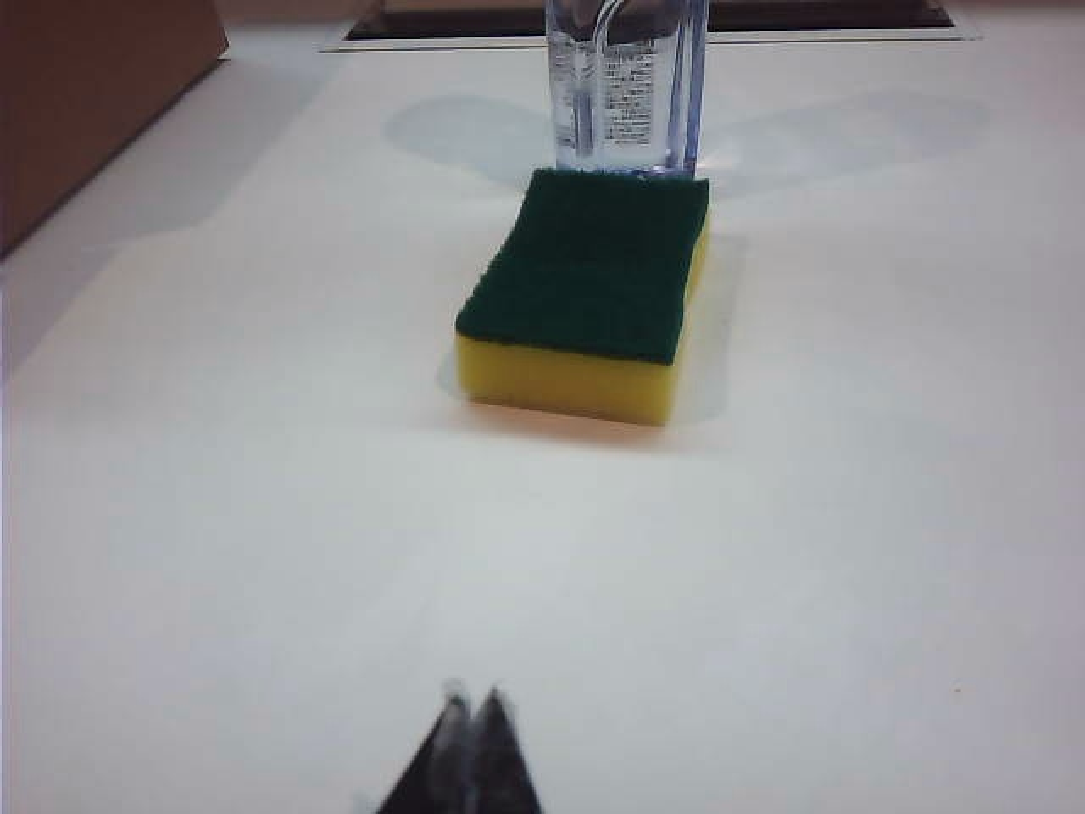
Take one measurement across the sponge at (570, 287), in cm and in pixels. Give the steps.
True span ≈ 6.7 cm
Endpoints: (483, 275), (685, 304)
Span in the image = sqrt((685 - 483)^2 + (304 - 275)^2) = 204 px
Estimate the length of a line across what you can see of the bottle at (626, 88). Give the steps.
True span ≈ 5.9 cm
Endpoints: (551, 88), (701, 88)
Span in the image = 701 - 551 = 150 px
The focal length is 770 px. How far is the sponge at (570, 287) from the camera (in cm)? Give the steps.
Depth = focal length * true span / span in the image = 770 * 6.7 / 204 = 25.3 cm
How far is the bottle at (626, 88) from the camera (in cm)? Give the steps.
Depth = focal length * true span / span in the image = 770 * 5.9 / 150 = 30.3 cm
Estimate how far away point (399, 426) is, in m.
0.249
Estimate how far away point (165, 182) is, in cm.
37.6
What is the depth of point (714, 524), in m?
0.215
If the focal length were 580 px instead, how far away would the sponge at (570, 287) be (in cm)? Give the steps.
Depth = focal length * true span / span in the image = 580 * 6.7 / 204 = 19.0 cm
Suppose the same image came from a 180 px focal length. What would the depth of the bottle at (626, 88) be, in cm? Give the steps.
Depth = focal length * true span / span in the image = 180 * 5.9 / 150 = 7.1 cm
